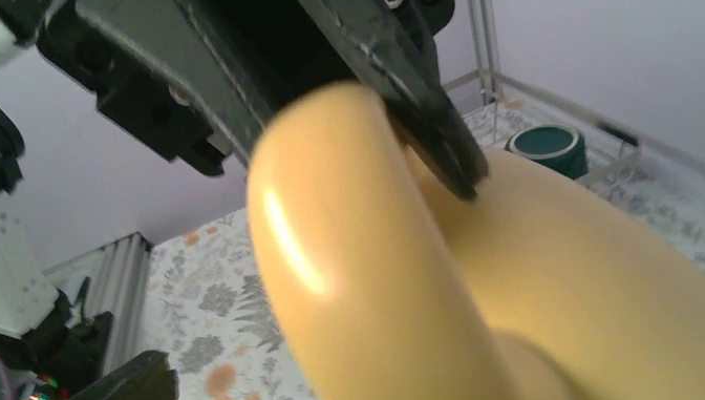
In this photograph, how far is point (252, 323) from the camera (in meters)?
0.57

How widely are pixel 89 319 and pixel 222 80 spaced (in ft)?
2.42

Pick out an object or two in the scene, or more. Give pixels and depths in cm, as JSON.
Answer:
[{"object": "dark green mug", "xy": [543, 145], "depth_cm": 49.8}]

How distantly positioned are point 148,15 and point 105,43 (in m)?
0.03

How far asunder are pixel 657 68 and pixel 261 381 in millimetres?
554

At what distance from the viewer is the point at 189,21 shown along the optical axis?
0.08m

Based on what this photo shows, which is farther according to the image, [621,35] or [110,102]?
[621,35]

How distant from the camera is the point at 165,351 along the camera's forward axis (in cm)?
58.1

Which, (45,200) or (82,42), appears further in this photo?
(45,200)

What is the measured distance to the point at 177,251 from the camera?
761mm

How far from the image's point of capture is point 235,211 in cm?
80.6

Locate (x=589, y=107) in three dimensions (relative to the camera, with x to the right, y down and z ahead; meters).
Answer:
(0.327, -0.128, 0.642)

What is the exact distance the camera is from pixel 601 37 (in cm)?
56.5

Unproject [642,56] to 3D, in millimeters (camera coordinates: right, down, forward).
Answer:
(320, -159, 515)

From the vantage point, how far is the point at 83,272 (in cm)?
79.3

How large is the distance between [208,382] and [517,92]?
0.68 meters

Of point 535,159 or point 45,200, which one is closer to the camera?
point 535,159

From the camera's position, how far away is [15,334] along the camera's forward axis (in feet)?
1.56
